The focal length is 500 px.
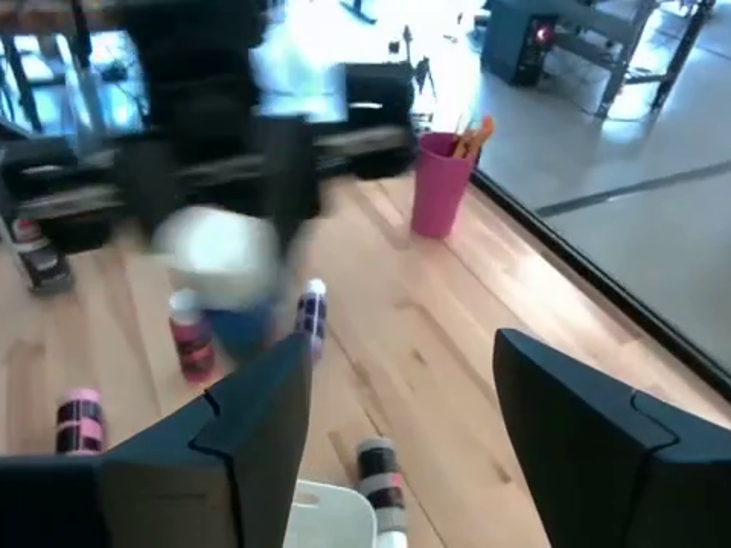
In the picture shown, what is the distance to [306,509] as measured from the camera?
40.6 cm

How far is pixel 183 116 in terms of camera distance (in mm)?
215

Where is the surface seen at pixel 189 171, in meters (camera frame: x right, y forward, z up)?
(-0.079, 0.223, 0.046)

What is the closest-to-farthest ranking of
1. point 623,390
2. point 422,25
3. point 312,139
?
point 623,390 < point 312,139 < point 422,25

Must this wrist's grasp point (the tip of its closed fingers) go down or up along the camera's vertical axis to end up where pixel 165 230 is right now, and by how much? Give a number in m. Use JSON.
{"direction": "up", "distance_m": 0.035}

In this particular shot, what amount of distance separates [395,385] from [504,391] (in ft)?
1.368

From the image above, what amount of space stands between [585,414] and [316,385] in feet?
1.454

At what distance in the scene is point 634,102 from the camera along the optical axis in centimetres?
337.9

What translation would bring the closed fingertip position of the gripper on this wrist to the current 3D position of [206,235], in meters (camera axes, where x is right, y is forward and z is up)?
(-0.071, 0.078, 0.032)

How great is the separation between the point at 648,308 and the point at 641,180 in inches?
93.12

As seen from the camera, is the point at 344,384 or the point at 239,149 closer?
the point at 239,149

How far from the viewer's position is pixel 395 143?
9.48 inches

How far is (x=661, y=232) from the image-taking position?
2.270 meters

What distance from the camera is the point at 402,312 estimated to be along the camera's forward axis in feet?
1.917

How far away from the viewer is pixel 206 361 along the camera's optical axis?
18.74 inches

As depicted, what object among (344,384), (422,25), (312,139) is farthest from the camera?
(422,25)

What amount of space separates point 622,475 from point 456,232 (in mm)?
660

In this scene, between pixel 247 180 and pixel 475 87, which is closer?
pixel 247 180

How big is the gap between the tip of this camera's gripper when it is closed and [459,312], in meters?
0.494

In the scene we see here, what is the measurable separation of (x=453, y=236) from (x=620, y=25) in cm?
298.0

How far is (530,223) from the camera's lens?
2.378 ft

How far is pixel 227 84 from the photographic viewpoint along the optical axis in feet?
0.725

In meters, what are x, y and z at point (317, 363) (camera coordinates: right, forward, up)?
(-0.050, 0.518, -0.092)

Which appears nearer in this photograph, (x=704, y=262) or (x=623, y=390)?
(x=623, y=390)

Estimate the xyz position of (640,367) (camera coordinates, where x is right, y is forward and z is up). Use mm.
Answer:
(307, 550, -104)

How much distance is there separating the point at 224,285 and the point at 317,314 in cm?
35.5

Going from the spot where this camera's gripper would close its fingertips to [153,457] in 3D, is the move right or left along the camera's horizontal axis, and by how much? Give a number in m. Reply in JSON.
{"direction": "left", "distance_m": 0.036}
